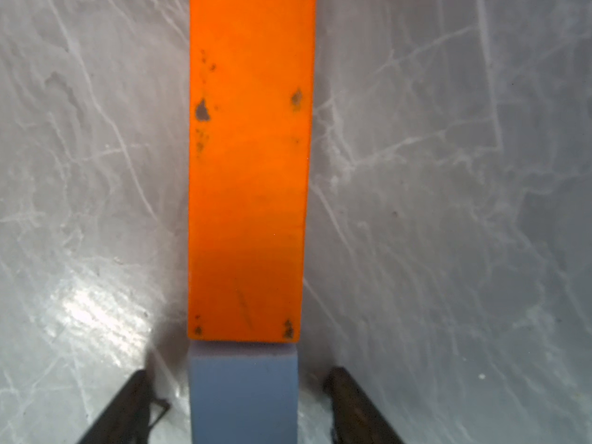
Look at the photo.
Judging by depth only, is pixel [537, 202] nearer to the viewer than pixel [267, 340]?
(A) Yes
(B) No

(B)

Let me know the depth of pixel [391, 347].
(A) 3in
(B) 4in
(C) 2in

(B)

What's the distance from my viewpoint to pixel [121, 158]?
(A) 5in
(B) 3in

(B)

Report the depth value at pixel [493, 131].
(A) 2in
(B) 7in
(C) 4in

(C)

